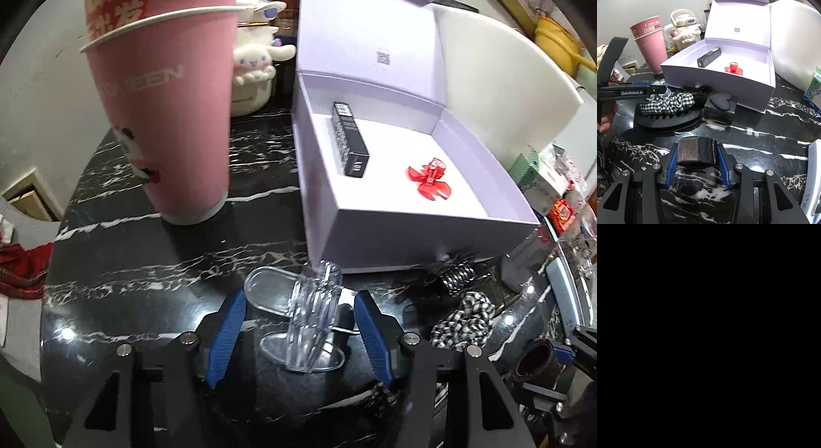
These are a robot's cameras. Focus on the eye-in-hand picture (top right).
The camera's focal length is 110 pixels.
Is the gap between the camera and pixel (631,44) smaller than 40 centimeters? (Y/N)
N
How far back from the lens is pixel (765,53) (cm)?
26.4 centimeters
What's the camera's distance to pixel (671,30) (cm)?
32.3 centimeters
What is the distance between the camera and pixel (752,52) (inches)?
11.2 inches
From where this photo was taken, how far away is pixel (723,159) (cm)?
8.3 centimeters
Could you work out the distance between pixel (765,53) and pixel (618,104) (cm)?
46.6 centimeters
